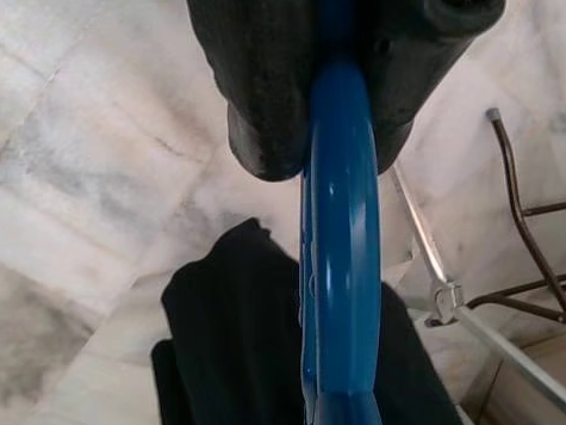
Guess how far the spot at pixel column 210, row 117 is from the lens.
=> The depth is 0.836 m.
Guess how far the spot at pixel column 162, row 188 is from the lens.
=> The depth is 0.875 m.
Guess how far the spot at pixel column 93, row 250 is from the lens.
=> The depth is 0.893 m.
